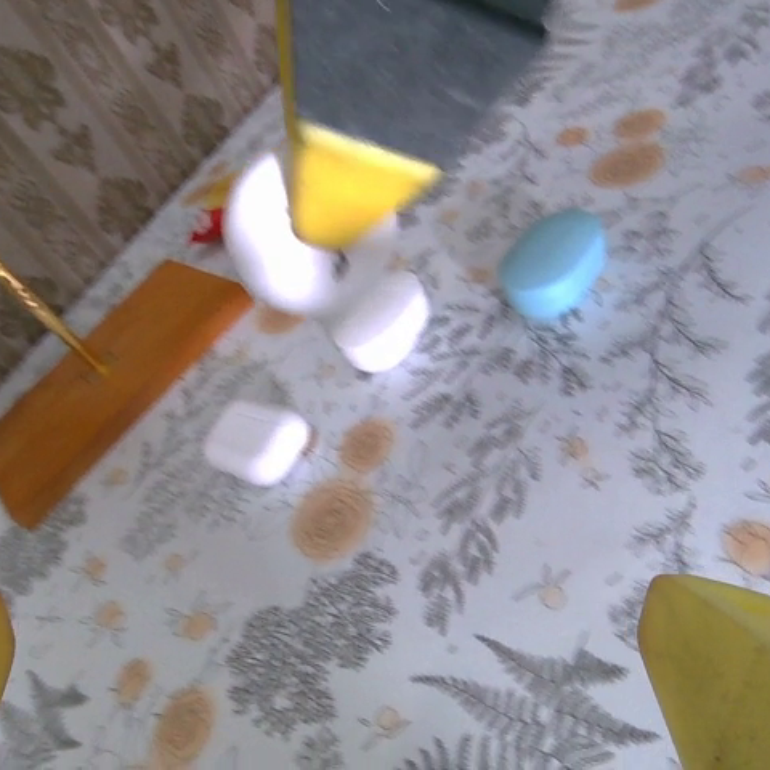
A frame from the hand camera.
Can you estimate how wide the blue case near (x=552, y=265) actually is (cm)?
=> 4.3 centimetres
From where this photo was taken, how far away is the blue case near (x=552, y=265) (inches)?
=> 11.5 inches
